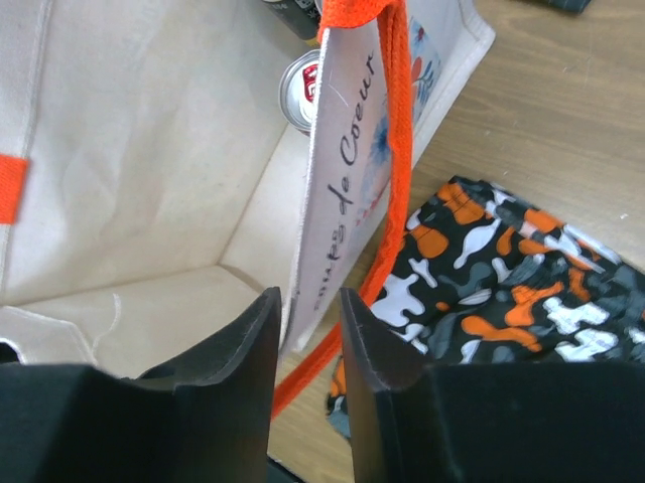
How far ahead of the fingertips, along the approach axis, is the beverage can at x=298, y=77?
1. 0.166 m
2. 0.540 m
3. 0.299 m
1
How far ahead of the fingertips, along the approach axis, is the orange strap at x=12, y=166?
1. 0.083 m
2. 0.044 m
1
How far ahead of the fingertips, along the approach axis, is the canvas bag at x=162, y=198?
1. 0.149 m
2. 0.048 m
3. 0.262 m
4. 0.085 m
1
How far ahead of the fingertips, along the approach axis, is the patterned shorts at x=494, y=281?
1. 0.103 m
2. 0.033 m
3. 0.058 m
1
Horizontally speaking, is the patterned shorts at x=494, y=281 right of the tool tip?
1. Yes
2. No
1
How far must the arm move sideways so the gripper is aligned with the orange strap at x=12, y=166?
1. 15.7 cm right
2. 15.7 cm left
2
